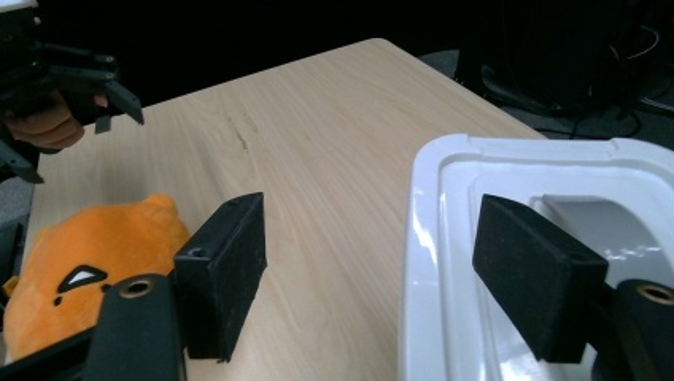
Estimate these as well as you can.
Input: Need depth of the surface at [441, 192] from the camera. Answer in inches. A rough figure will do.
Output: 8 in.
Input: Give the depth of the surface at [433, 272] relative to the camera. Answer in inches. A rough figure will do.
Output: 7 in.
Input: For the log: distance between the surface at [226, 232] and the surface at [650, 29], in inches? A rough figure will do.
Output: 79 in.
Input: Which of these is closer to the viewer: the surface at [650, 29] or the surface at [507, 277]?
Output: The surface at [507, 277].
